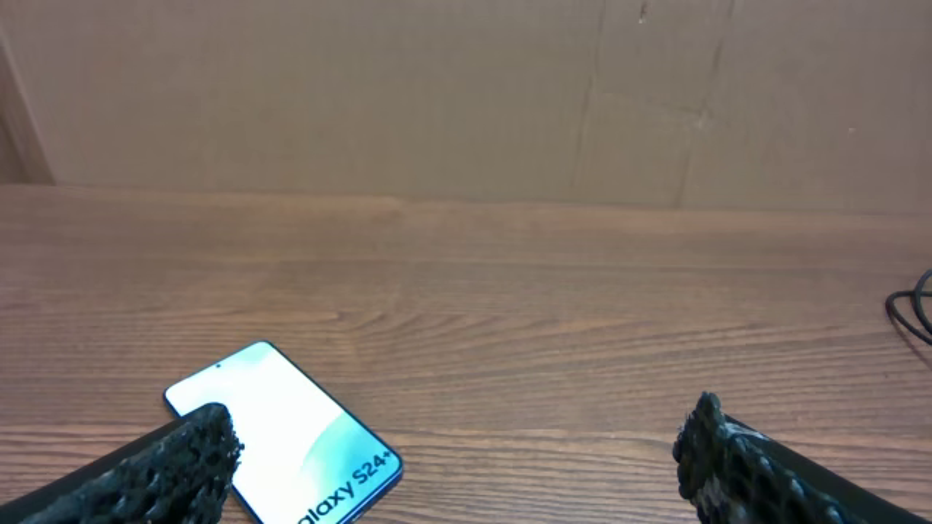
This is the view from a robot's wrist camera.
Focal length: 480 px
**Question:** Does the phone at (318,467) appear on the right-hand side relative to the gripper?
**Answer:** No.

